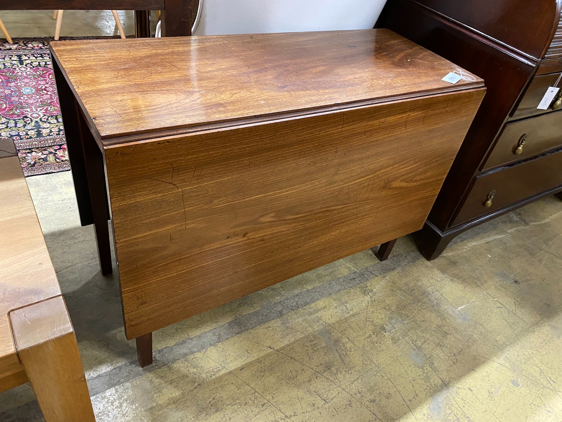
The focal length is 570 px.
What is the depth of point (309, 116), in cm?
139.6
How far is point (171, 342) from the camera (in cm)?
181.5
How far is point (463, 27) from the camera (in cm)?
187.0
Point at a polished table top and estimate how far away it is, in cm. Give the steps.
Pixel: (243, 76)
Opposite edges: (74, 86), (479, 80)
Apparent size = sqrt((479 - 74)**2 + (86 - 80)**2) = 405 px
Actual size ~ 105.0 cm
Depth = focal length * actual size / apparent size = 570 * 105.0 / 405 = 147.8 cm
